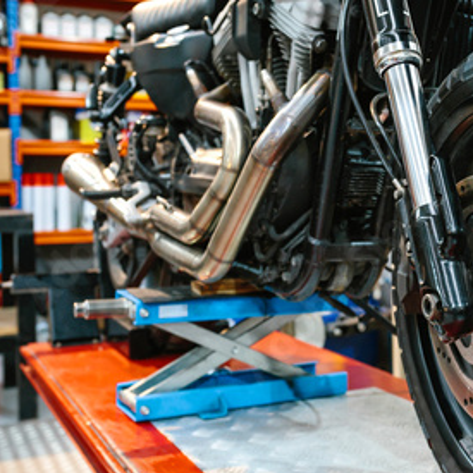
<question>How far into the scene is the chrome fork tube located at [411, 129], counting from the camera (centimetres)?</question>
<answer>The camera is 147.0 cm from the chrome fork tube located at [411, 129].</answer>
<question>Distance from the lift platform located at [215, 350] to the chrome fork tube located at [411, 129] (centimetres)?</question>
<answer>It's about 82.8 cm.</answer>
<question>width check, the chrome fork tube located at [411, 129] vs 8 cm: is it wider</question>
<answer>No.</answer>
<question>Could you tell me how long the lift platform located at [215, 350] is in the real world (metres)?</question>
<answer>It's about 0.485 m long.</answer>
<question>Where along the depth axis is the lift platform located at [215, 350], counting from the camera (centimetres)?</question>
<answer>Looks like 217.6 cm.</answer>
